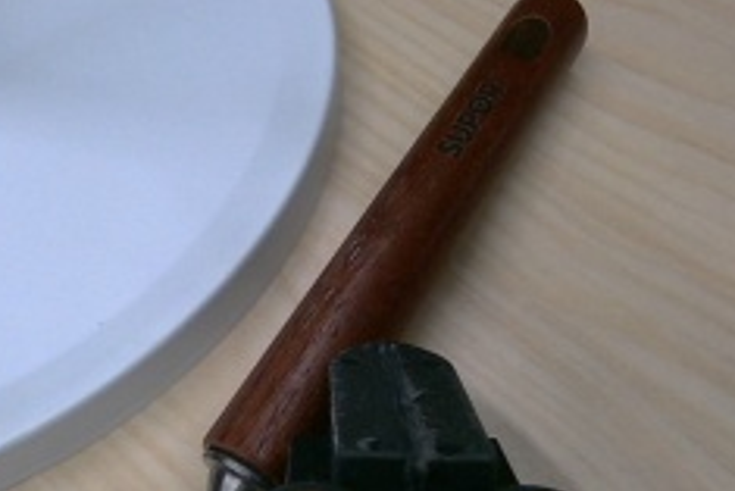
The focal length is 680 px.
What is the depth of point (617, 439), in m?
0.11
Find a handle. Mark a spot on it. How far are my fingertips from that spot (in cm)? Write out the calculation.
Where the fingertips would meet: pixel (371, 399), depth: about 11.2 cm
Handle: pixel (408, 220), depth: about 12.5 cm
Ahead = object depth - fingertip depth = 12.5 - 11.2 = 1.3 cm
Right of the fingertips: about 0.8 cm
Down from the fingertips: about -3.2 cm
Straight-line distance = sqrt(ahead^2 + right^2 + down^2) = sqrt(1.3^2 + 0.8^2 + (-3.2)^2) = 3.5 cm
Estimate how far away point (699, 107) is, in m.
0.15
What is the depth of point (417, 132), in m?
0.15
